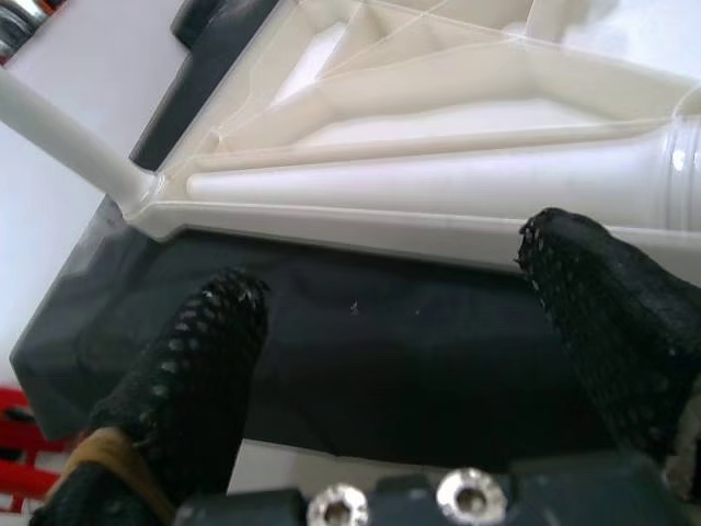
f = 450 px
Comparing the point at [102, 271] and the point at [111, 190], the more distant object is the point at [102, 271].
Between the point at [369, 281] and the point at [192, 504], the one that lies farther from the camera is the point at [369, 281].
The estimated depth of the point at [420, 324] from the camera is 0.248 m.
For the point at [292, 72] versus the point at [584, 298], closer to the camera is the point at [584, 298].
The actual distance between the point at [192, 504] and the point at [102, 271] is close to 0.466 m.
